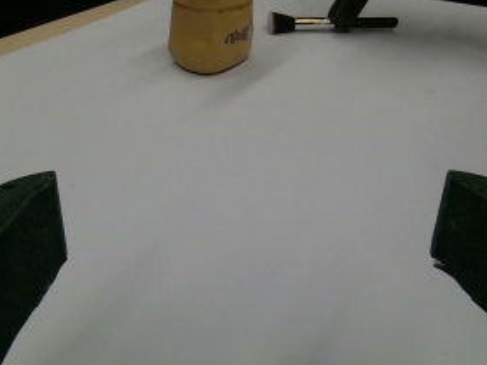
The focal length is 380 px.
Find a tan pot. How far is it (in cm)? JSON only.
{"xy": [210, 41], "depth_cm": 34.0}
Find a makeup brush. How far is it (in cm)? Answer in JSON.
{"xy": [285, 23], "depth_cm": 43.1}
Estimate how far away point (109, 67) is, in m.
0.37
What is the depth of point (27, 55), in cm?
39.4
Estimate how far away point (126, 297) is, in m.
0.19
